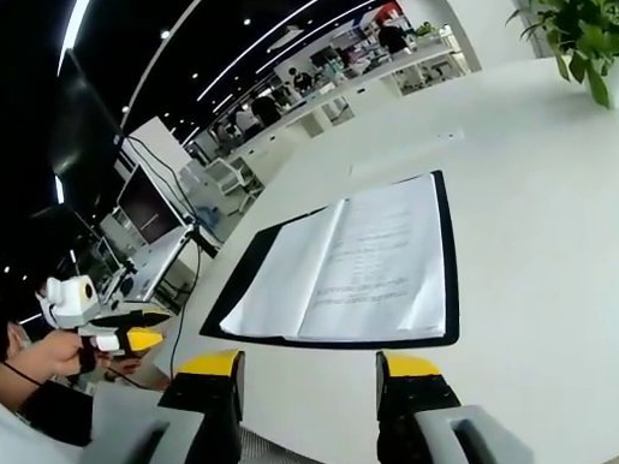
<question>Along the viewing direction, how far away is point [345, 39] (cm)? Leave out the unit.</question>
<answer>392.2</answer>
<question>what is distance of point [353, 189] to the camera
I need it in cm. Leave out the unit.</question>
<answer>54.6</answer>
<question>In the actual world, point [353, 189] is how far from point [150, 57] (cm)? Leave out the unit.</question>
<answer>363.3</answer>
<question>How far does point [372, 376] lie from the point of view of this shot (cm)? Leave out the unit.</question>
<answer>21.9</answer>
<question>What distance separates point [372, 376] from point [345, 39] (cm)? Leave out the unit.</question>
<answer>547.1</answer>
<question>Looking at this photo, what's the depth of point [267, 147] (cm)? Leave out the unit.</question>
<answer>281.8</answer>
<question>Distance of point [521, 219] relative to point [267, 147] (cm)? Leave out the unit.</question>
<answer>286.0</answer>
